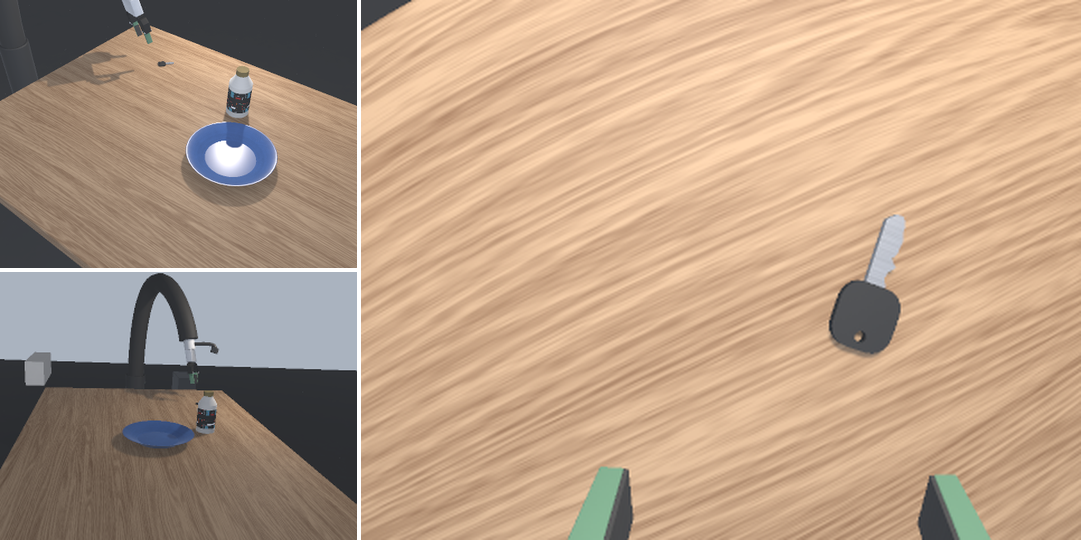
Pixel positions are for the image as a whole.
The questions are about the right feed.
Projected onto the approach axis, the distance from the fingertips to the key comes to 8.0 cm.
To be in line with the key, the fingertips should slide 3.4 cm to the right.
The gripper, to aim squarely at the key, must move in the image up.
